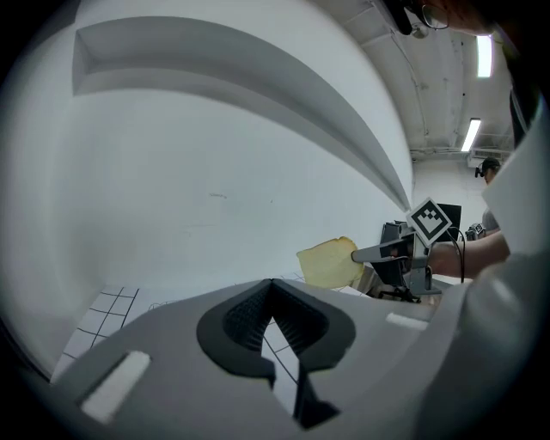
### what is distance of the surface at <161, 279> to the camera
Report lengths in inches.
~10.9in

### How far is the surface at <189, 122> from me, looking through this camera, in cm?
~26.3cm

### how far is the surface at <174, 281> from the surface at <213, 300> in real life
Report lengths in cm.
~35.9cm

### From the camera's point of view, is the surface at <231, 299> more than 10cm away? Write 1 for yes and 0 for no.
0

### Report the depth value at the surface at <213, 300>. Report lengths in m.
~0.071m

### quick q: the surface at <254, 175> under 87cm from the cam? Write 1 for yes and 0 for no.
1

